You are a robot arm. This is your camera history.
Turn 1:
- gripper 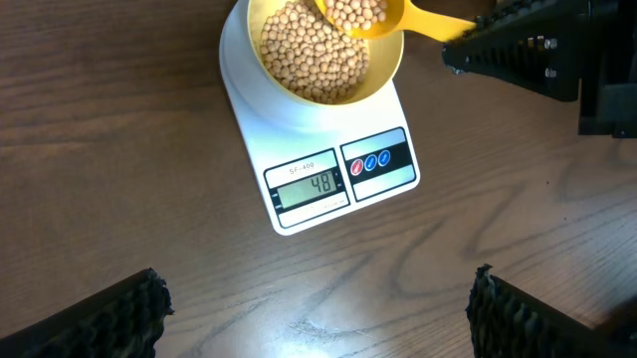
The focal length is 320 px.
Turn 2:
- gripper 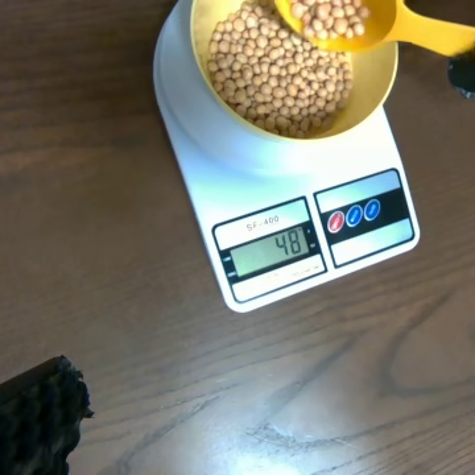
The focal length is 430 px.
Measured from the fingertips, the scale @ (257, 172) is 193 mm away.
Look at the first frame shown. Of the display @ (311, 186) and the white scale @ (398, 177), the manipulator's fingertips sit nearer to the display.
